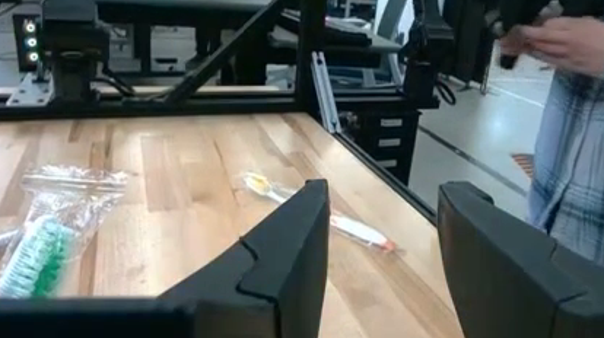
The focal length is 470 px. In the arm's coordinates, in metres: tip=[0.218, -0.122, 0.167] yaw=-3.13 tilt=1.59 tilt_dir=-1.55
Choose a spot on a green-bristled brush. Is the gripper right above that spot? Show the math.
Green-bristled brush: pixel (34, 277)
Spot straight below the gripper: below the picture
Offset right in the picture ~ -0.188 m
Offset up in the picture ~ 0.149 m
Picture right, in the arm's axes = (cos(yaw), sin(yaw)) = (cos(-3.13), sin(-3.13)) = (-1.000, -0.012)
Picture up, in the arm's axes = (-sin(yaw), cos(yaw)) = (0.012, -1.000)
Move = offset right * picture right + offset up * picture up = -0.188 * (-1.000, -0.012) + 0.149 * (0.012, -1.000) = (0.190, -0.147) m
Goal = tip + move = (0.218, -0.122) + (0.190, -0.147) = (0.408, -0.269) m
Length of the move = sqrt(0.190**2 + (-0.147)**2) = 0.240 m
Lined up (within 0.02 m)? 0.240 >= 0.02, so no
